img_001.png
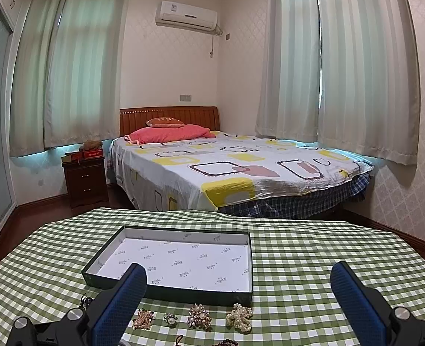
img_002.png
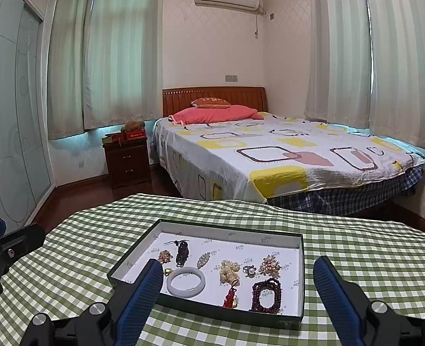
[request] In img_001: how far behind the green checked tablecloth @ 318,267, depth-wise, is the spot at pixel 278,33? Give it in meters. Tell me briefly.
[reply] Close to 1.58m.
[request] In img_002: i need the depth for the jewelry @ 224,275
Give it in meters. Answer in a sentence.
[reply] The camera is 0.38m from the jewelry @ 224,275.
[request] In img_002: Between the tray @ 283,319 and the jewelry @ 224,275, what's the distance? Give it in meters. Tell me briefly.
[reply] Estimated: 0.15m.
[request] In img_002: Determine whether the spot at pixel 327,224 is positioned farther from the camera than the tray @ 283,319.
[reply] Yes
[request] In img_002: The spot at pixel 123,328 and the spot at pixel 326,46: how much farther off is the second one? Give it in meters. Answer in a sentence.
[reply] That's about 1.67m.
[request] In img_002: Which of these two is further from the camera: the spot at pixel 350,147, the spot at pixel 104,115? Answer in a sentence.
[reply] That's the spot at pixel 104,115.
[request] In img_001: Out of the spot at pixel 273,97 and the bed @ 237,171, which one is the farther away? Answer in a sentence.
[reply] That's the spot at pixel 273,97.
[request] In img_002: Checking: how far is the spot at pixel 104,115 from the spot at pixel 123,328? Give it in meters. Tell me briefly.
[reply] About 2.56m.
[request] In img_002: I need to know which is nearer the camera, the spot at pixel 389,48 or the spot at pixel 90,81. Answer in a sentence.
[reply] The closer one is the spot at pixel 389,48.
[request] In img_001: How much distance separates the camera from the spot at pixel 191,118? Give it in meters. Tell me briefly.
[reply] Estimated at 3.01m.
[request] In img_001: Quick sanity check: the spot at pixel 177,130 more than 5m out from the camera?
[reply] No
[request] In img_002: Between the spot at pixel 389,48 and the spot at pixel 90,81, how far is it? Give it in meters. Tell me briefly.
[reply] Somewhere around 2.76m.
